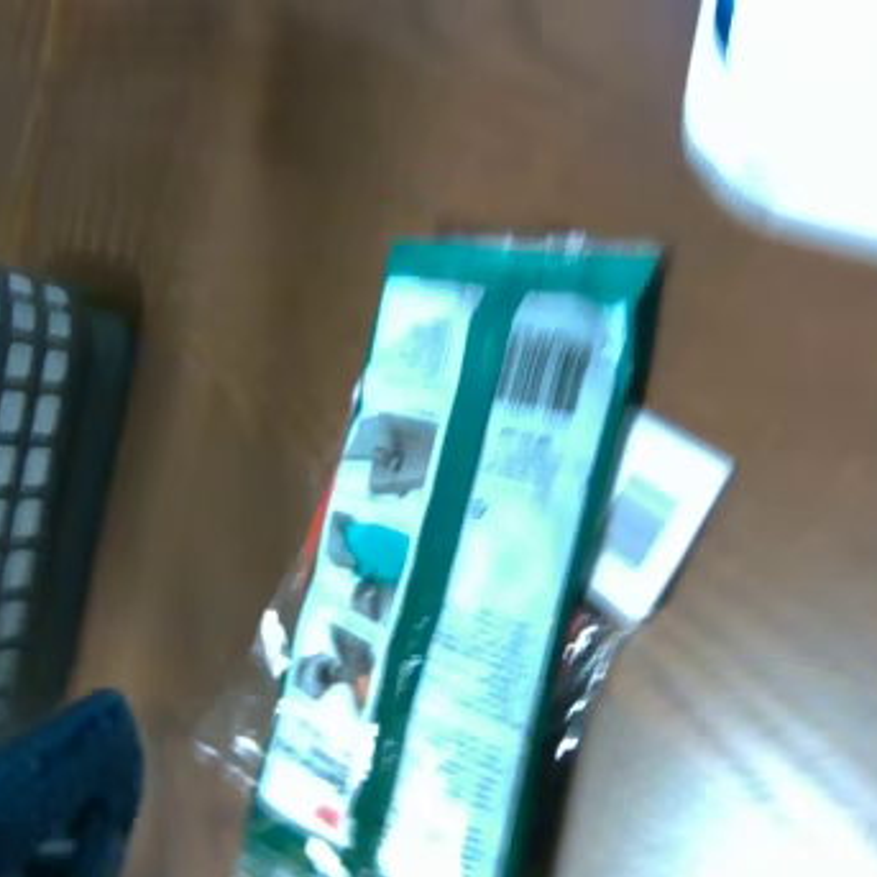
Along the gripper's pointing direction, how far is the fingertip plane from the barcode located at x=551, y=356? [centimetres] Round it. Just the number.
=> 23
